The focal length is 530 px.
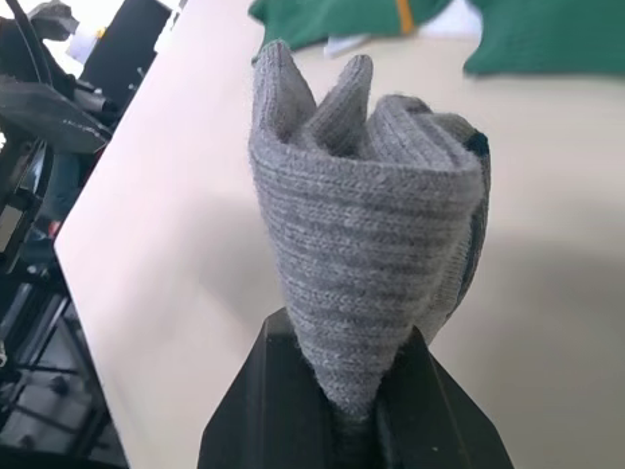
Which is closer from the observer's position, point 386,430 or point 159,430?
point 386,430

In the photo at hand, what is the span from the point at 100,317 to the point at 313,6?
1.027 ft

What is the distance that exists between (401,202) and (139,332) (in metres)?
0.37

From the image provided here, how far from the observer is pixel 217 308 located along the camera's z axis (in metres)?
0.33

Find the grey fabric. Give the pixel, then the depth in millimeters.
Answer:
(372,208), 56 millimeters

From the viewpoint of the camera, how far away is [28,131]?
0.22 metres

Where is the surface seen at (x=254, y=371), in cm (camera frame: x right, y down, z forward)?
(-0.7, 1.8, 6.6)

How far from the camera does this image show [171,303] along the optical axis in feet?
1.22

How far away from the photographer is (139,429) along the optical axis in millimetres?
327

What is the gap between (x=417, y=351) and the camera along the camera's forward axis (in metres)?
0.07

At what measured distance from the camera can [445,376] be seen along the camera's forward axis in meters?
0.07

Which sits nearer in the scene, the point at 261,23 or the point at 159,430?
the point at 159,430

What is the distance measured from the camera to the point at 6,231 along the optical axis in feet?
0.75

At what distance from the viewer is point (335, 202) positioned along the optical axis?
56 mm

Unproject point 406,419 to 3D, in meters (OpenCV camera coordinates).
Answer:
(0.011, 0.022, 0.060)

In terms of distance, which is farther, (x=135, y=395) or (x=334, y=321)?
(x=135, y=395)

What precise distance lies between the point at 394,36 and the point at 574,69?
12.9 cm
